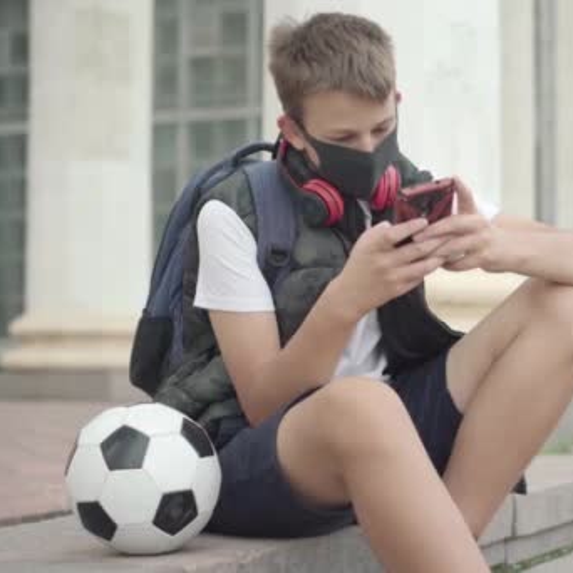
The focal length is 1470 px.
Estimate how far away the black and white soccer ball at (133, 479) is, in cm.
291.2
